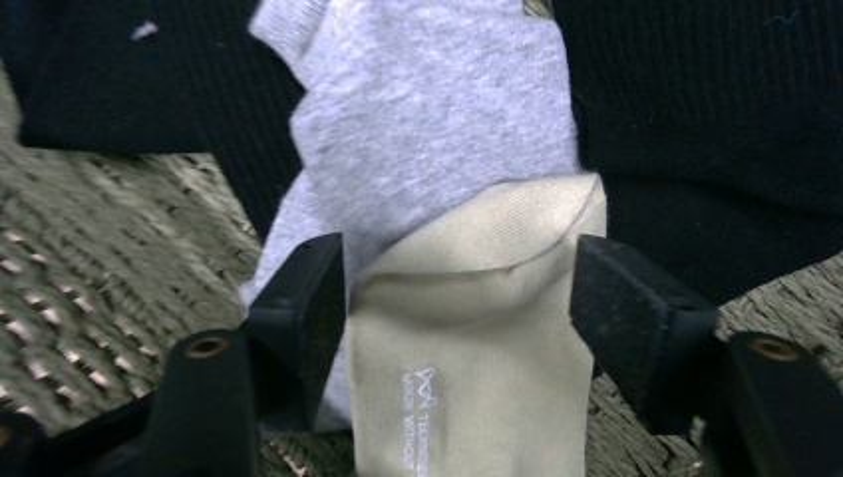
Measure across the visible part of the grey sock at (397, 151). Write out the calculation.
Actual size ≈ 7.5 cm
Edges: (299, 151), (577, 151)
Apparent size = 577 - 299 = 278 px
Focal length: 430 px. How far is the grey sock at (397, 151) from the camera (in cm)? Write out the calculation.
Depth = focal length · actual size / apparent size = 430 · 7.5 / 278 = 11.6 cm
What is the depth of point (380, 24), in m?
0.106
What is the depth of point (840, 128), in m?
0.116
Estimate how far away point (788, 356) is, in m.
0.063
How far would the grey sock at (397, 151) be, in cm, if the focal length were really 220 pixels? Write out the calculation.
Depth = focal length · actual size / apparent size = 220 · 7.5 / 278 = 5.9 cm
